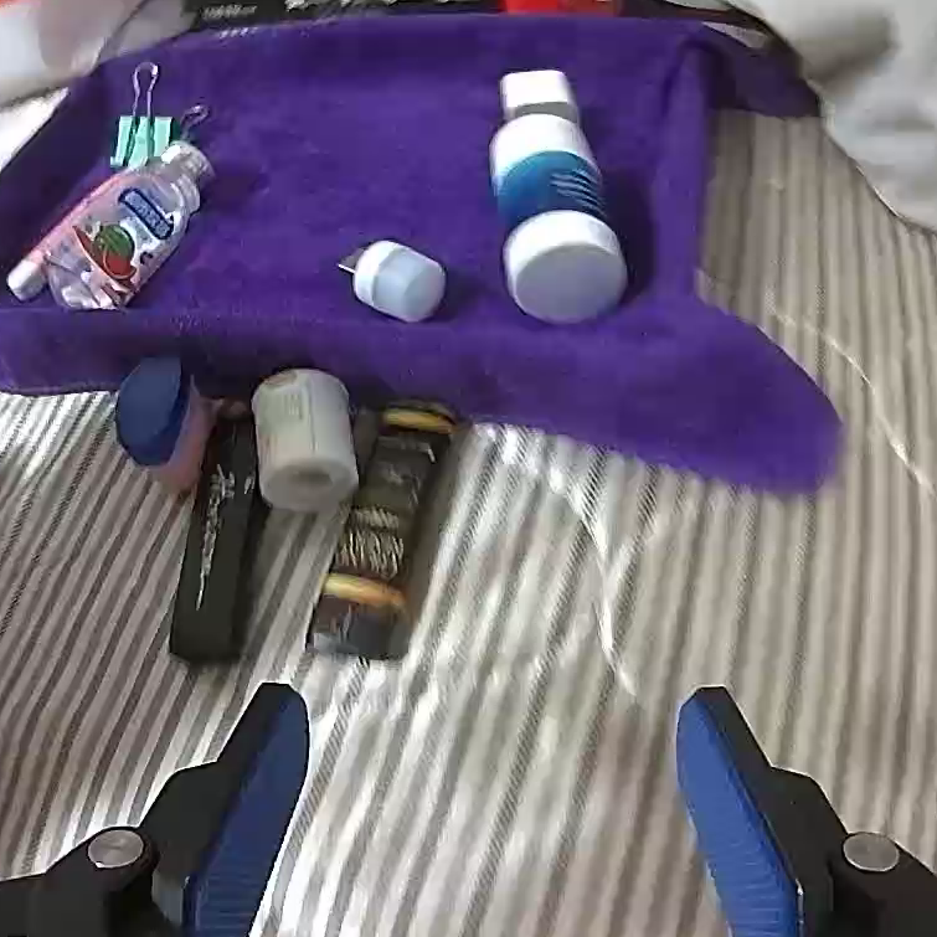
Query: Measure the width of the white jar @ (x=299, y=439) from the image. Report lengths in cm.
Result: Approximately 2.8 centimetres
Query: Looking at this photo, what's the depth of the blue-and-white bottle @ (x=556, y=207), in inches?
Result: Approximately 8.8 inches
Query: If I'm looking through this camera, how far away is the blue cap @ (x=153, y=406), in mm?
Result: Approximately 209 millimetres
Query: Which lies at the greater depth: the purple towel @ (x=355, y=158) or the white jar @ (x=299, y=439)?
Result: The purple towel
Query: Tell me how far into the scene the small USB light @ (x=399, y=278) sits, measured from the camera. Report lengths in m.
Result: Approximately 0.236 metres
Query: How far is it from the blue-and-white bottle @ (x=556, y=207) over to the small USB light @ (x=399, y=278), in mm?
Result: Approximately 55 millimetres
